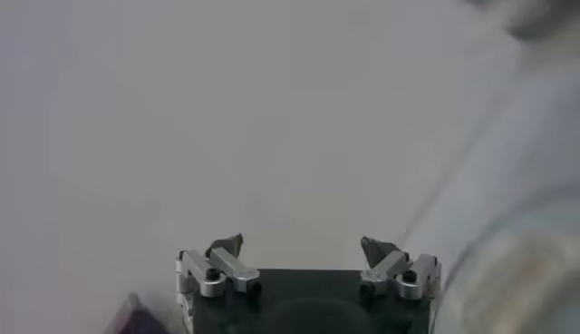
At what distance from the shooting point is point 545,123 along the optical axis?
386 millimetres

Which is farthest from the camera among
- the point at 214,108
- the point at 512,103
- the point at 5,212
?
the point at 5,212

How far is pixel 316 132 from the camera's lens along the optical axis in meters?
0.65

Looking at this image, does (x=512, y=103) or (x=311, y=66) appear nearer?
(x=512, y=103)

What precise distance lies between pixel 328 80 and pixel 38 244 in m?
0.82

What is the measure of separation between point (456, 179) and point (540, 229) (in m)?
0.23

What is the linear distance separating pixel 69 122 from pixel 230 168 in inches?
15.38

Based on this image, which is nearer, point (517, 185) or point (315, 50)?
point (517, 185)

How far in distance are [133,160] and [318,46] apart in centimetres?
49.7

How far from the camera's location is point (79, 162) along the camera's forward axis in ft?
2.30

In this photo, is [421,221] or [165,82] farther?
[165,82]

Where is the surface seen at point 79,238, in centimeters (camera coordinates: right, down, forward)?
(-53.1, 17.4, 73.8)

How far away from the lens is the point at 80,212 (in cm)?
73.0

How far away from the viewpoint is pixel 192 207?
705mm

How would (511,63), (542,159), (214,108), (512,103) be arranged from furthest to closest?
1. (214,108)
2. (511,63)
3. (512,103)
4. (542,159)

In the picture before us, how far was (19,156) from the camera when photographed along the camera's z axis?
707 millimetres

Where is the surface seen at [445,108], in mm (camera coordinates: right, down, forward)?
(322, -125, 621)

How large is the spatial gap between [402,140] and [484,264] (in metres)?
0.32

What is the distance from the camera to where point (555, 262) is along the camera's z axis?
281 mm

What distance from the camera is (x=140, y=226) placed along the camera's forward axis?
0.72 m

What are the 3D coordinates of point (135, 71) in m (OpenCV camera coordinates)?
(-0.347, -0.215, 0.659)

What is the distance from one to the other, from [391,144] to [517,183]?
11.05 inches

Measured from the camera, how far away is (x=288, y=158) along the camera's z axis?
26.28 inches
